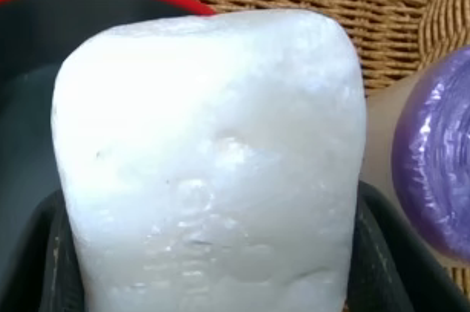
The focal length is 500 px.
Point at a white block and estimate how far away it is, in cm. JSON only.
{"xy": [212, 106], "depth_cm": 9.3}
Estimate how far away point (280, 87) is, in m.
0.093
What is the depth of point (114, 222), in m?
0.106
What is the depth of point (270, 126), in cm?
9.6
